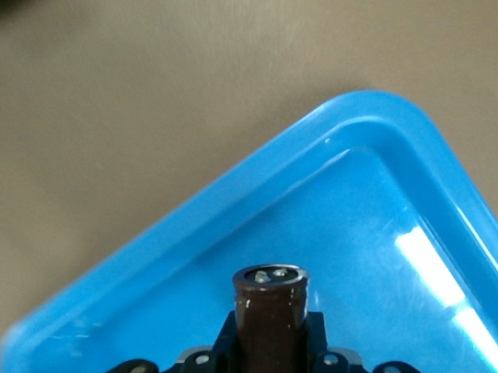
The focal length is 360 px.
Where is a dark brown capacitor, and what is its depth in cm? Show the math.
Pixel: (271, 291)
Edge pixels: (240, 345), (303, 345)
Apparent size = 303 - 240 = 63 px
True size: about 2.3 cm
Depth = focal length * true size / apparent size = 360 * 2.3 / 63 = 13.1 cm
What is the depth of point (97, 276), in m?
0.177
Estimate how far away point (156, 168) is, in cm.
20.1
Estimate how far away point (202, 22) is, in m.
0.190
